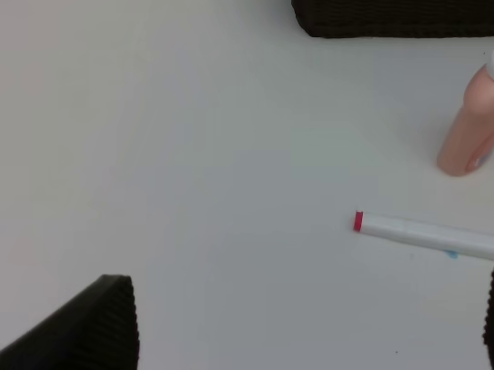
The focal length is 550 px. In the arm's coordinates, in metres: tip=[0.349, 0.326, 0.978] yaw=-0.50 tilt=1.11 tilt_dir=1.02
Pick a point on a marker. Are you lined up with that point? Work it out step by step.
Marker: pixel (459, 242)
Going straight down, the gripper lands: below the image
Gap right in the image: about 0.138 m
Gap up in the image: about 0.155 m
Image right, in the arm's axes = (cos(yaw), sin(yaw)) = (cos(-0.50), sin(-0.50)) = (0.878, -0.479)
Image up, in the arm's axes = (-sin(yaw), cos(yaw)) = (0.479, 0.878)
Move = gap right * image right + gap up * image up = 0.138 * (0.878, -0.479) + 0.155 * (0.479, 0.878) = (0.195, 0.070) m
Goal = tip + move = (0.349, 0.326) + (0.195, 0.070) = (0.544, 0.396) m
Length of the move = sqrt(0.195^2 + 0.070^2) = 0.207 m
Lined up (within 0.02 m)? 0.207 >= 0.02, so no
